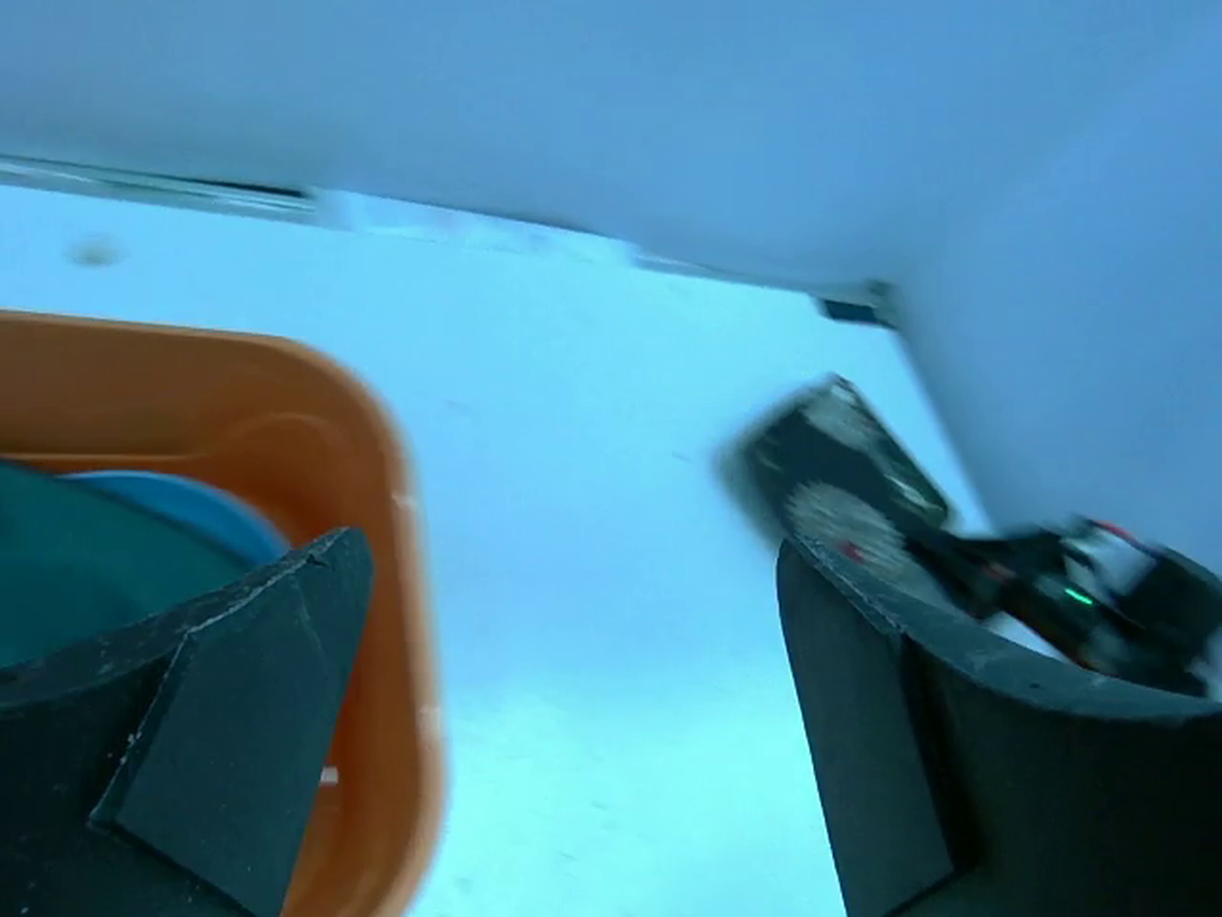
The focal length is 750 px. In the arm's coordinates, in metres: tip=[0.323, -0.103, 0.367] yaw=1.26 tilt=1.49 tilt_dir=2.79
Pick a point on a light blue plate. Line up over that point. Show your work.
Light blue plate: at (197, 505)
Going straight down, the gripper lands at: (306, 818)
Error right in the picture: about -0.096 m
Error up in the picture: about 0.135 m
Picture right, in the arm's axes = (cos(yaw), sin(yaw)) = (cos(1.26), sin(1.26)) = (0.306, 0.952)
Picture up, in the arm's axes = (-sin(yaw), cos(yaw)) = (-0.952, 0.306)
Move = error right * picture right + error up * picture up = -0.096 * (0.306, 0.952) + 0.135 * (-0.952, 0.306) = (-0.158, -0.050) m
Goal = tip + move = (0.323, -0.103) + (-0.158, -0.050) = (0.165, -0.153) m
Distance to move = sqrt((-0.158)^2 + (-0.050)^2) = 0.166 m
Lined up to begin with (within 0.02 m)? 0.166 >= 0.02, so no
